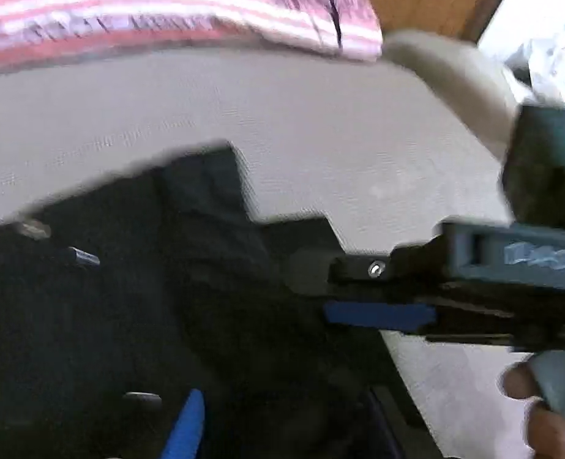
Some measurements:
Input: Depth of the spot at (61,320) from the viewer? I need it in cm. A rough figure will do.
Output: 16cm
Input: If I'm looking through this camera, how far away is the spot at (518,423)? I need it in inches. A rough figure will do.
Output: 9in
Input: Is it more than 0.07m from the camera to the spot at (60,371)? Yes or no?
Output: yes
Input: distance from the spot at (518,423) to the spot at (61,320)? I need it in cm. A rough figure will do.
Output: 33cm
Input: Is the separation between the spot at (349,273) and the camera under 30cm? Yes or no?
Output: yes
